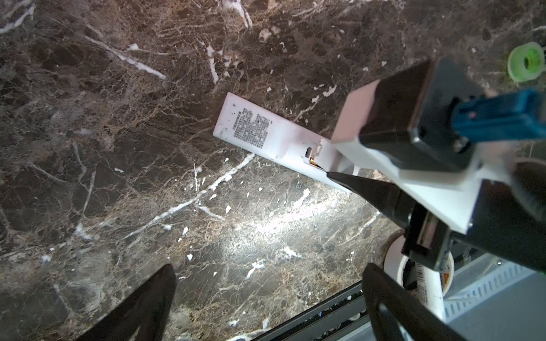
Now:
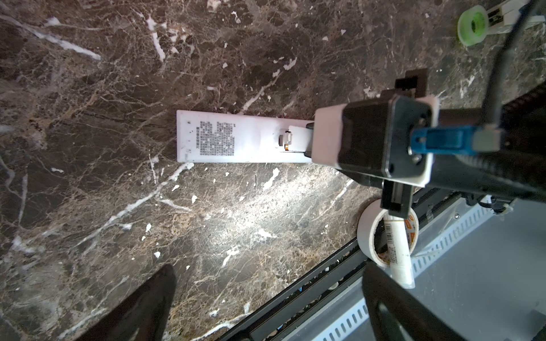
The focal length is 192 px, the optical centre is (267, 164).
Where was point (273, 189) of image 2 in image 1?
[302, 208]
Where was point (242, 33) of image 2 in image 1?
[287, 61]
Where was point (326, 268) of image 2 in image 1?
[348, 297]
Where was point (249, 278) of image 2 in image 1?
[270, 294]
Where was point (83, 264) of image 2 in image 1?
[127, 256]
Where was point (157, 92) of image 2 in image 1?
[208, 110]
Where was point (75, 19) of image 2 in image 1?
[150, 45]
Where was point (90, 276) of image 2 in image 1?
[131, 267]
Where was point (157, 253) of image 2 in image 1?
[189, 256]
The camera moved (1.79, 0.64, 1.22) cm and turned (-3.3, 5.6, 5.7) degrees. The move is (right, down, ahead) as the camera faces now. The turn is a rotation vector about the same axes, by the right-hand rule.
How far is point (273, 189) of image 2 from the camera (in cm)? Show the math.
Match in image 1: (302, 208)
Lens distortion: small
Without the rotation = (302, 208) rotated by (3.3, -5.6, -5.7) degrees = (286, 193)
Disparity in x = 286 - 273 = 13 px
Pixels from centre = 286 - 267 = 19 px
Depth = (focal length * move right - pixels from centre * move ahead) / disparity = (192 * 1.79 - 19 * 1.22) / 13 = (343.68 - 23.18) / 13 = 320.5 / 13 = 24.7 cm
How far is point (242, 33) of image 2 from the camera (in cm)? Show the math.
Match in image 1: (287, 61)
Lens distortion: small, but non-square pixels can throw off triangulation
Estimated depth ≈ 21.7 cm
